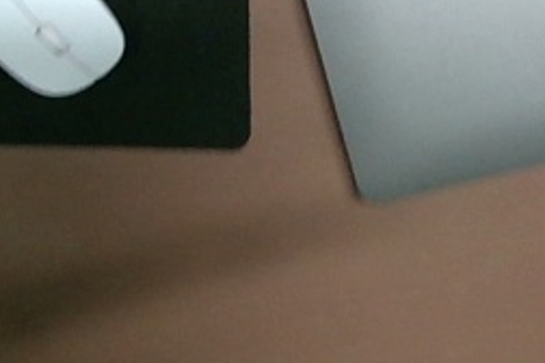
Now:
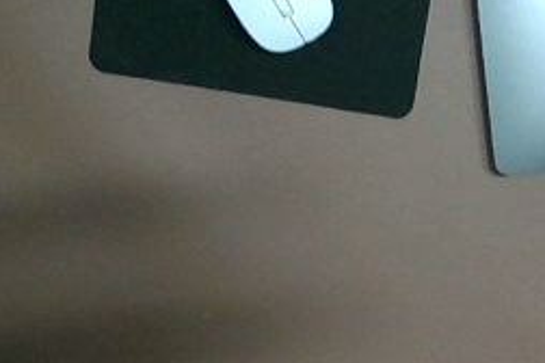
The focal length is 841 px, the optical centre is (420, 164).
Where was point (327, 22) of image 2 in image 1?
[118, 51]
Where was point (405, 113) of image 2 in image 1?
[241, 144]
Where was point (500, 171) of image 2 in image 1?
[367, 198]
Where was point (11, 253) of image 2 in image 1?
out of view
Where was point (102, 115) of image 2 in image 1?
out of view
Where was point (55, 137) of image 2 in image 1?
out of view
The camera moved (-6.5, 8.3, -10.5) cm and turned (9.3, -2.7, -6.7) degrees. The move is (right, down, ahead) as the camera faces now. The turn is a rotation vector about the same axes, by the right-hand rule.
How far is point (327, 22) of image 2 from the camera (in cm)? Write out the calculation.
Match in image 1: (118, 51)
Lens distortion: small
Without the rotation = (118, 51) rotated by (-9.3, 2.7, 6.7) degrees = (172, 157)
Parallax in x = 172 − 327 = -155 px
Pixels from centre = 172 − 420 = -248 px
Depth = (focal length × move right − pixels from centre × move ahead) ÷ parallax = (841 × (-6.5) − (-248) × (-10.5)) ÷ (-155) = (-5466.5 − 2604) ÷ (-155) = -8070.5 ÷ (-155) = 52.1 cm
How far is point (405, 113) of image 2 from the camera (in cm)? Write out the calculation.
Match in image 1: (241, 144)
Lens distortion: small
Without the rotation = (241, 144) rotated by (-9.3, 2.7, 6.7) degrees = (276, 262)
Parallax in y = 262 − 113 = 149 px
Pixels from centre = 262 − 164 = 98 px
Depth = (focal length × move down − pixels from centre × move ahead) ÷ parallax = (841 × 8.3 − 98 × (-10.5)) ÷ 149 = (6980.3 − (-1029)) ÷ 149 = 8009.3 ÷ 149 = 53.8 cm
